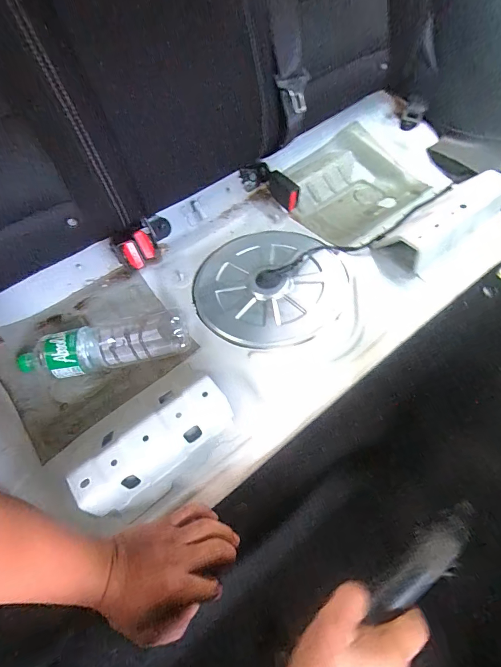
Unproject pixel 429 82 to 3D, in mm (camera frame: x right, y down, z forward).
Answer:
(409, -574, 791)

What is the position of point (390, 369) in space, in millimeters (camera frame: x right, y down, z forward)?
(213, 55, 525)

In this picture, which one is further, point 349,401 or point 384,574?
point 349,401

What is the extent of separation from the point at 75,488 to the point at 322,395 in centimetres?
33.8

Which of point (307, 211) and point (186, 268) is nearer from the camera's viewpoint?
point (186, 268)

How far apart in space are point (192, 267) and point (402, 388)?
0.42m

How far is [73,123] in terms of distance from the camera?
45.8 cm

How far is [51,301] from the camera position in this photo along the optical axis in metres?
0.62

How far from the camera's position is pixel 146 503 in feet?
1.47

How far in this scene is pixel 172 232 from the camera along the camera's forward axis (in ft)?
2.30

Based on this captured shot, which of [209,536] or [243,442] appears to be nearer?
[209,536]

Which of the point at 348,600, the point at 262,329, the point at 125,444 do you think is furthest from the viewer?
the point at 262,329

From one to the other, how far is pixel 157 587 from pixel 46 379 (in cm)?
37.9

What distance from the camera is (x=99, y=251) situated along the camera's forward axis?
62.2cm

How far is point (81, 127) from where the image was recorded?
47.0 centimetres

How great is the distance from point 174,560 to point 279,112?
73.0 cm

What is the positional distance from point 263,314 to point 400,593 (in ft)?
1.30

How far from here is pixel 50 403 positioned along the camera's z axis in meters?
0.57

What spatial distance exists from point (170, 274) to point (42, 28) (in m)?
0.38

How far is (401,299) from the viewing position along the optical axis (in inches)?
23.31

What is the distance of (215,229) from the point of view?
0.72 m

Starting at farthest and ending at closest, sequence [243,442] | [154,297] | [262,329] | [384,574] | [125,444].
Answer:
1. [154,297]
2. [262,329]
3. [243,442]
4. [125,444]
5. [384,574]

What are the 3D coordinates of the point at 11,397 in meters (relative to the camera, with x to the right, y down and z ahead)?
(-0.383, 0.103, 0.554)
